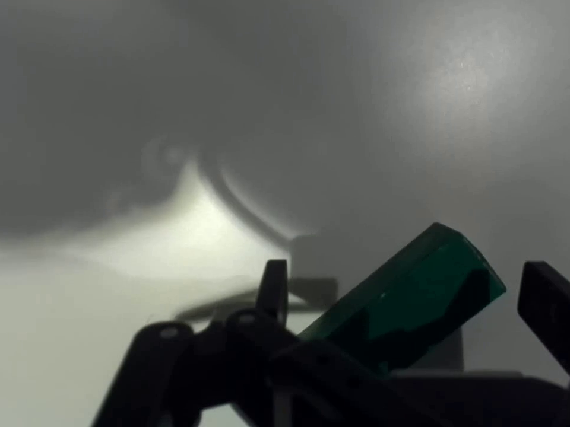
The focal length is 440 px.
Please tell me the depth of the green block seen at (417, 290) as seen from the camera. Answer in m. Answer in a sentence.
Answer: The distance from the camera to the green block seen at (417, 290) is 0.183 m.
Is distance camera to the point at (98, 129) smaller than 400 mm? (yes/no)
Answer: Yes
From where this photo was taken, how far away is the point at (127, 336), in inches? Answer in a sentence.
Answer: The distance between the lens and the point at (127, 336) is 9.0 in.
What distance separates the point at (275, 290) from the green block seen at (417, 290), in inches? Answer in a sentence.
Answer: The Euclidean distance from the point at (275, 290) to the green block seen at (417, 290) measures 3.1 in.
